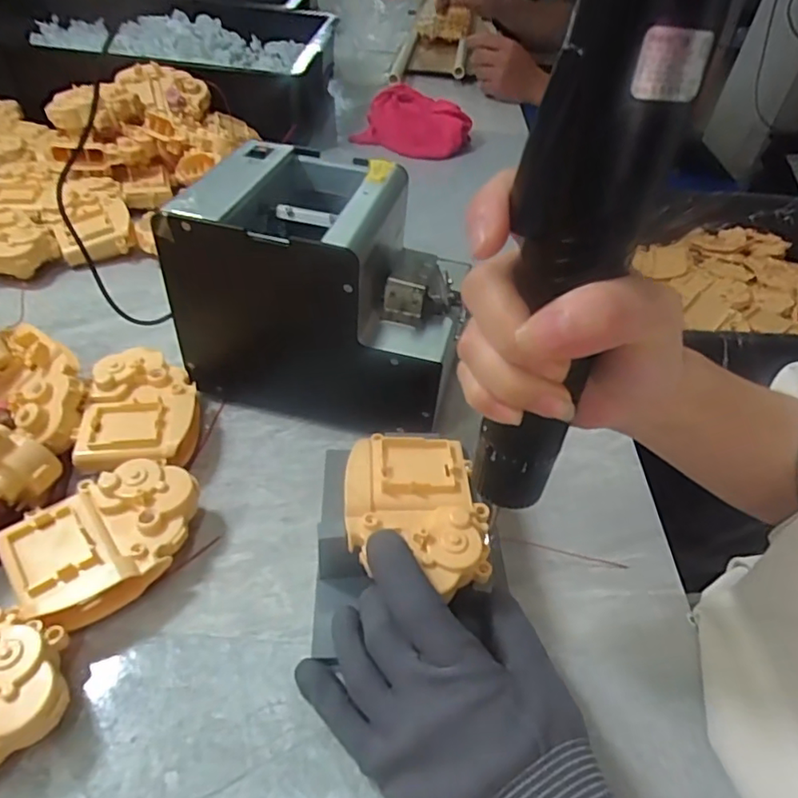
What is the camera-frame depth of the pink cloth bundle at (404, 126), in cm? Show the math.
Opposite edges: (368, 110), (469, 138)
Physical size across the view ≈ 14.7 cm
Size in the image = sqrt((469 - 368)^2 + (138 - 110)^2) = 105 px
Focal length ≈ 570 px
Depth = focal length * physical size / size in the image = 570 * 14.7 / 105 = 79.8 cm
